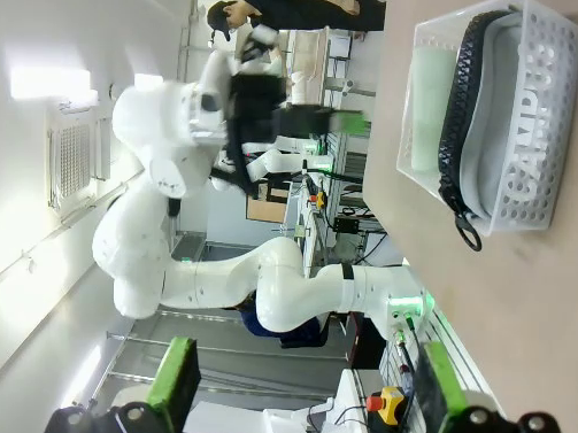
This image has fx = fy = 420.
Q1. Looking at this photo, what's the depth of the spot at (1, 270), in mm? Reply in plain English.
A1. From the lens, the spot at (1, 270) is about 2866 mm away.

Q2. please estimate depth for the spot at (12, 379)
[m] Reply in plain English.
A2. The distance from the camera to the spot at (12, 379) is 2.960 m.

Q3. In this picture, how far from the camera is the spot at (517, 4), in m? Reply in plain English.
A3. The spot at (517, 4) sits 0.321 m from the camera.

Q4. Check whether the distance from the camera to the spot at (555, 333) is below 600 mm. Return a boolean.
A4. true

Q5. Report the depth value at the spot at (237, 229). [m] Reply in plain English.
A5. From the viewpoint of this photo, the spot at (237, 229) is 5.256 m away.

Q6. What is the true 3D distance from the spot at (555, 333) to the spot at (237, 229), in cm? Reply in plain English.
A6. The direct distance between the spot at (555, 333) and the spot at (237, 229) works out to 498.8 cm.

